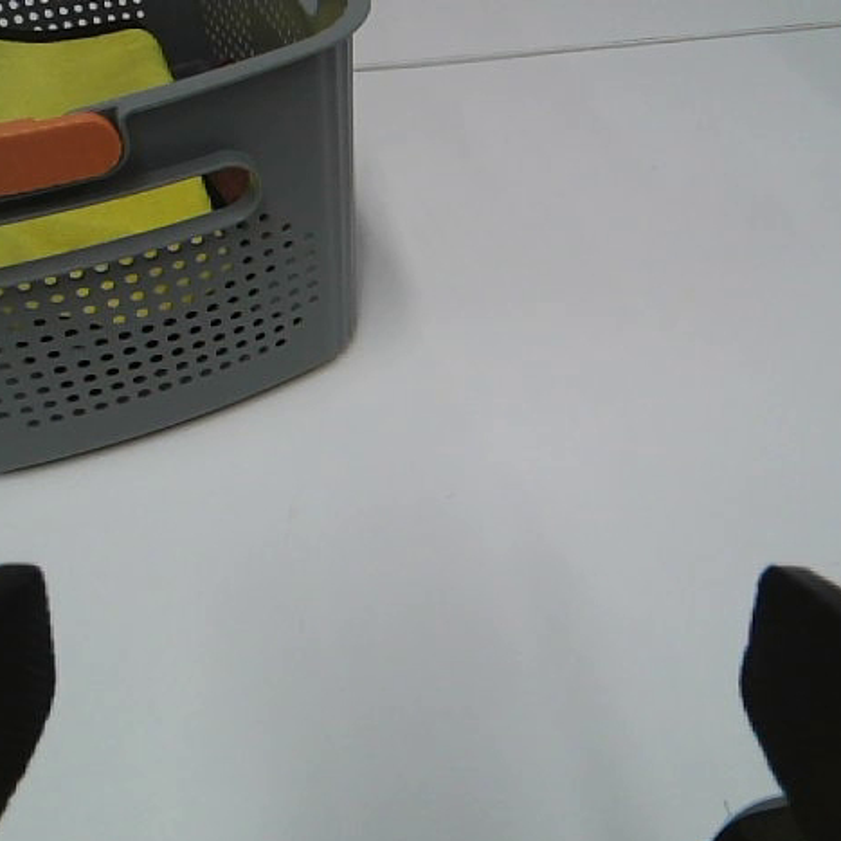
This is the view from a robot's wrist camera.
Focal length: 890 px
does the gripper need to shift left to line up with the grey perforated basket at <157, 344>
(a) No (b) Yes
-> b
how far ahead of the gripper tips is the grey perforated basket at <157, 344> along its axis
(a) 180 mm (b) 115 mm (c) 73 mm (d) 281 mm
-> d
